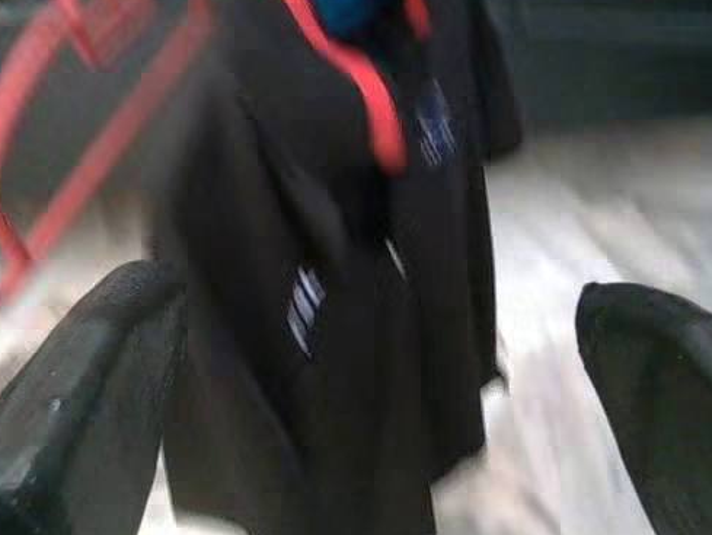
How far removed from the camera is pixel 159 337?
0.09 metres

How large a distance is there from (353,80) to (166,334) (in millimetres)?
273

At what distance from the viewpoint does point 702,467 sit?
0.07 meters

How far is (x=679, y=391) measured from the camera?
0.08m

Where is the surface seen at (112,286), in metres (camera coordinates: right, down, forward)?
(-0.035, 0.003, 0.084)

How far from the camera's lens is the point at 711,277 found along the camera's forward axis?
1103mm

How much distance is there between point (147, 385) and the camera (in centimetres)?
8.0

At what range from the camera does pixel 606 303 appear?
0.09m

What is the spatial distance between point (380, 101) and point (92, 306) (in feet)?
0.94

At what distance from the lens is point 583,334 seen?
0.10 m

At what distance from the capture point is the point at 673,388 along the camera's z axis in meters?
0.08

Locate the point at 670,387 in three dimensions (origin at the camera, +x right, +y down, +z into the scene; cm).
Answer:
(4.1, 1.5, 7.9)

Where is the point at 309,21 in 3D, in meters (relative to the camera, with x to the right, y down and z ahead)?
(-0.027, -0.140, 0.330)

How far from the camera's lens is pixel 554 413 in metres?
0.93

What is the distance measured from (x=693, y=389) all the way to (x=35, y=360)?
0.08 m

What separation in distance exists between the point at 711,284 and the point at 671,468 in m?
1.17
